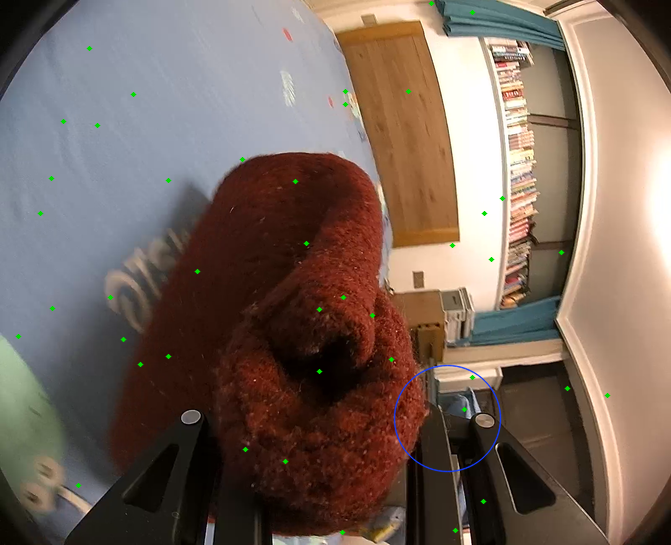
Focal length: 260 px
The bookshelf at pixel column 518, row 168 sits 141 cm from the camera.
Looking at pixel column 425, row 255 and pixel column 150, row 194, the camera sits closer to pixel column 150, row 194.
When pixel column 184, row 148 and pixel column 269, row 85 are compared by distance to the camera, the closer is pixel column 184, row 148.
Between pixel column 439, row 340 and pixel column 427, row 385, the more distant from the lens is pixel column 439, row 340.
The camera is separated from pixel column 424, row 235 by 178 cm.
